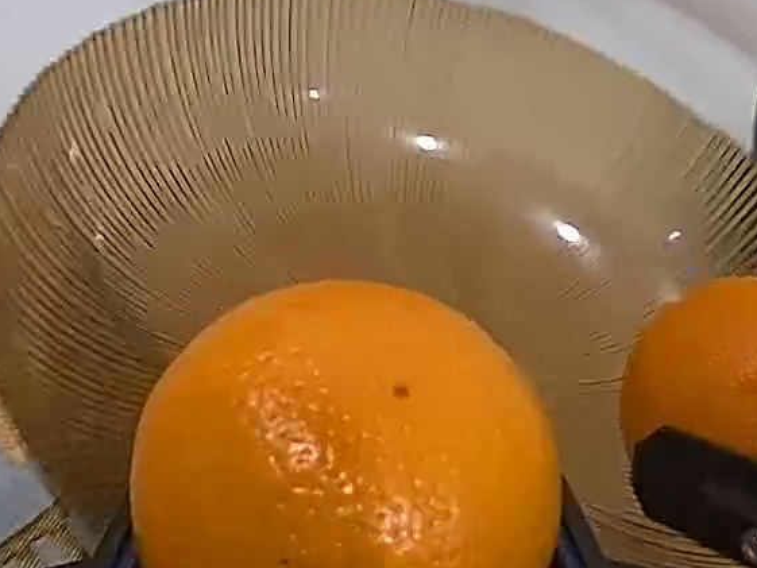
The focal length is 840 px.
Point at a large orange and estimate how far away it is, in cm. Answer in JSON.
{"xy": [344, 463], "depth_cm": 8.5}
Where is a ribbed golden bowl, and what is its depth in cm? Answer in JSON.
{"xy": [240, 140], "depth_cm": 29.0}
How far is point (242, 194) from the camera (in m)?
0.29
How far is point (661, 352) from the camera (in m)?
0.16
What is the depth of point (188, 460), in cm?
9.0
